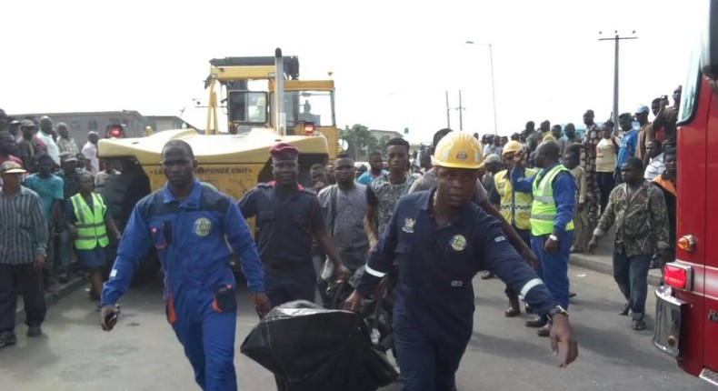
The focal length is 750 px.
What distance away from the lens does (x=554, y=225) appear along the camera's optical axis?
22.8 ft

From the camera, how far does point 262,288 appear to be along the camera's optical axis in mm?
4578

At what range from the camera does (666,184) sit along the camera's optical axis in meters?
7.68

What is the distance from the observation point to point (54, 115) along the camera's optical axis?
107 feet

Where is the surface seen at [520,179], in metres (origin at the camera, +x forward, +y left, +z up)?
(8.28, -1.79, 0.18)

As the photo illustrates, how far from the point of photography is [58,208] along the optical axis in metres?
8.79

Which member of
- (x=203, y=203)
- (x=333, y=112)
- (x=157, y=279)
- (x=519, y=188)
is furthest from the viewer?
(x=333, y=112)

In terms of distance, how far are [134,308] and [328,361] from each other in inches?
213

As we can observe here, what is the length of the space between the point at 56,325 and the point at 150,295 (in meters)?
1.63

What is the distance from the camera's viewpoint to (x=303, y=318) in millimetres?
3826

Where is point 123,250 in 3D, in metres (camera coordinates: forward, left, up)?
(4.48, 1.42, -0.33)

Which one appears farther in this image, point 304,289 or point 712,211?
point 304,289

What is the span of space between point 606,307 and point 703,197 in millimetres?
4888

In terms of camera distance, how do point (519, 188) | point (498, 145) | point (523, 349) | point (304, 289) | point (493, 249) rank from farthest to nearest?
point (498, 145)
point (519, 188)
point (523, 349)
point (304, 289)
point (493, 249)

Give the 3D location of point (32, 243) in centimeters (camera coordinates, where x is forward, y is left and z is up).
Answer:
(721, 316, -46)

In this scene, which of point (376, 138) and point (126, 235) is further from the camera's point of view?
point (376, 138)

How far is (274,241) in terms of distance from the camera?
545 centimetres

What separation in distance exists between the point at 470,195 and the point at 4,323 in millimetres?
5350

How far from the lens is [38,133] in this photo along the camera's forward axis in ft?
39.5

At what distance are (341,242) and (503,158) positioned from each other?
355cm

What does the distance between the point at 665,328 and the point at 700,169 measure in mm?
876

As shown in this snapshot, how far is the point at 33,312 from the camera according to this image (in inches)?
292

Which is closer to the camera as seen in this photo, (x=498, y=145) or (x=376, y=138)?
(x=498, y=145)
